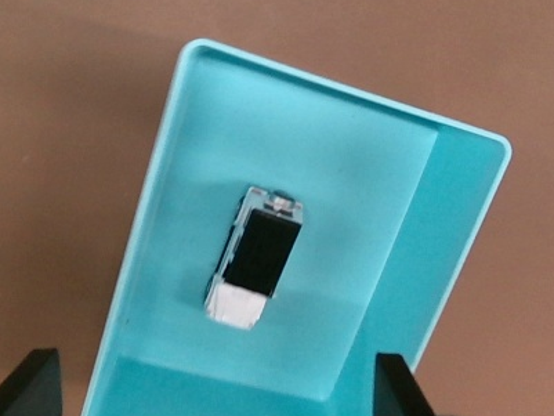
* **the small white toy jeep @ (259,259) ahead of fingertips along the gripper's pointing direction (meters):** 0.271
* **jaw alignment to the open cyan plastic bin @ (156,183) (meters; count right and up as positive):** [-0.062, +0.024]
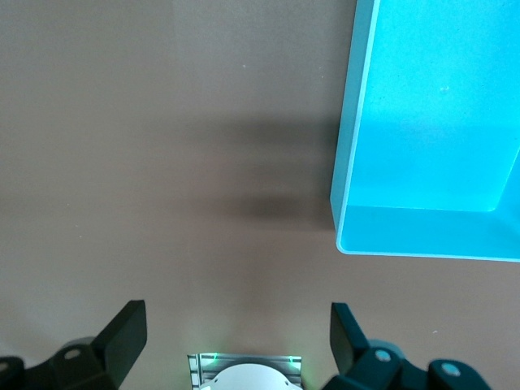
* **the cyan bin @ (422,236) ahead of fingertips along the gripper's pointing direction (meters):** 0.189
